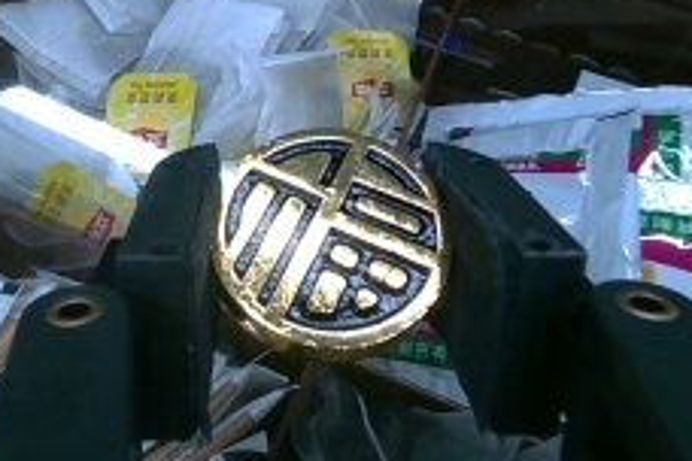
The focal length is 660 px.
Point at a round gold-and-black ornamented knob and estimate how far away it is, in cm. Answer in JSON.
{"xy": [332, 253], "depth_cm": 8.8}
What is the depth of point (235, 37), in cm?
18.4
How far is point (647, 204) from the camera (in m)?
0.165
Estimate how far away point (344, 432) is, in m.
0.132
